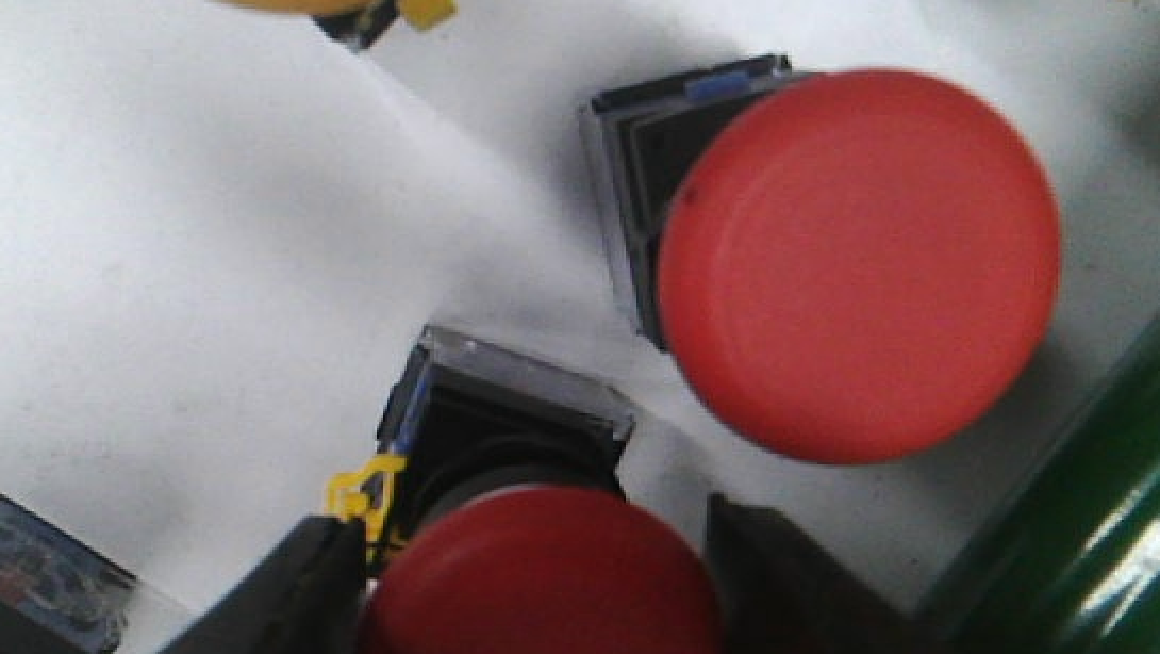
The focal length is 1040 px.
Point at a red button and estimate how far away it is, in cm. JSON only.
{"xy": [860, 250], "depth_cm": 9.8}
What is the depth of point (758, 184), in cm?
9.6
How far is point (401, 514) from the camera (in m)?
0.144
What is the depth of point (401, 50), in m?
0.162
